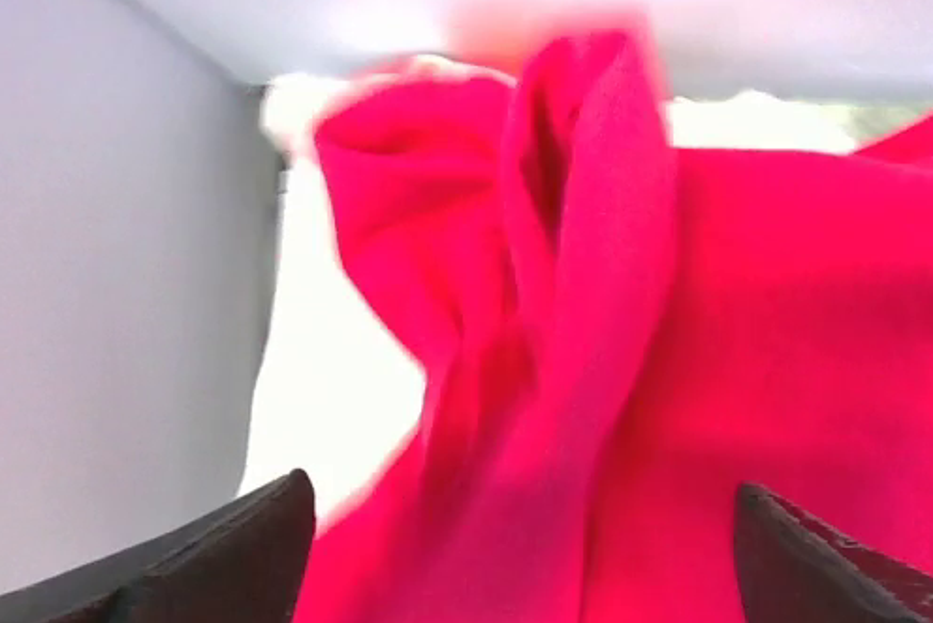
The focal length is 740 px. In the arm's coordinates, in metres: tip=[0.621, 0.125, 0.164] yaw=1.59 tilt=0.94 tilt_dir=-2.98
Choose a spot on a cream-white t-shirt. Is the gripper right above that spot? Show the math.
Cream-white t-shirt: at (347, 388)
Going straight down, the gripper lands at: (563, 484)
Offset right in the picture ~ -0.091 m
Offset up in the picture ~ 0.031 m
Picture right, in the arm's axes = (cos(yaw), sin(yaw)) = (cos(1.59), sin(1.59)) = (-0.019, 1.000)
Picture up, in the arm's axes = (-sin(yaw), cos(yaw)) = (-1.000, -0.019)
Move = offset right * picture right + offset up * picture up = -0.091 * (-0.019, 1.000) + 0.031 * (-1.000, -0.019) = (-0.029, -0.092) m
Target = tip + move = (0.621, 0.125) + (-0.029, -0.092) = (0.592, 0.033) m
Length of the move = sqrt((-0.029)**2 + (-0.092)**2) = 0.096 m
Lined up (within 0.02 m)? 0.096 >= 0.02, so no
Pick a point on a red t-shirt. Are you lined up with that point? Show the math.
Red t-shirt: at (800, 328)
Going straight down, the gripper lands at: (563, 484)
Offset right in the picture ~ 0.061 m
Offset up in the picture ~ 0.042 m
Picture right, in the arm's axes = (cos(yaw), sin(yaw)) = (cos(1.59), sin(1.59)) = (-0.019, 1.000)
Picture up, in the arm's axes = (-sin(yaw), cos(yaw)) = (-1.000, -0.019)
Move = offset right * picture right + offset up * picture up = 0.061 * (-0.019, 1.000) + 0.042 * (-1.000, -0.019) = (-0.043, 0.060) m
Target = tip + move = (0.621, 0.125) + (-0.043, 0.060) = (0.578, 0.185) m
Length of the move = sqrt((-0.043)**2 + 0.060**2) = 0.074 m
Lined up (within 0.02 m)? 0.074 >= 0.02, so no
